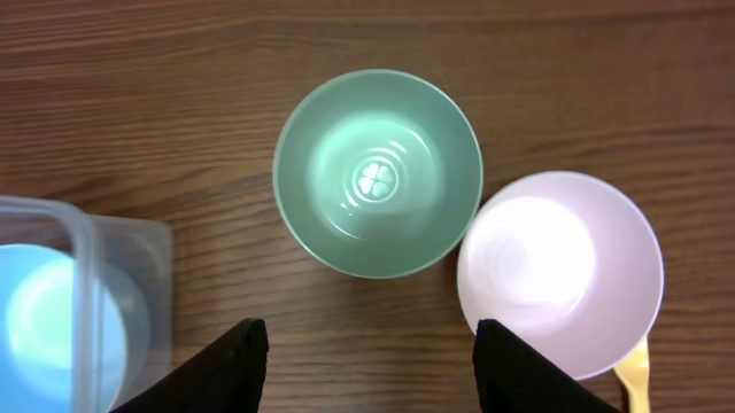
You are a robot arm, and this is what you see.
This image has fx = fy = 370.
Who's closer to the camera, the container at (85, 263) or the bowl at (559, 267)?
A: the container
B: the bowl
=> A
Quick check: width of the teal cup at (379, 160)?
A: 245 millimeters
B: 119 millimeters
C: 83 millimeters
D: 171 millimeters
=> B
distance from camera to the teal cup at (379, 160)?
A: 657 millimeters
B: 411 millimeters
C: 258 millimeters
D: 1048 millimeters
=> C
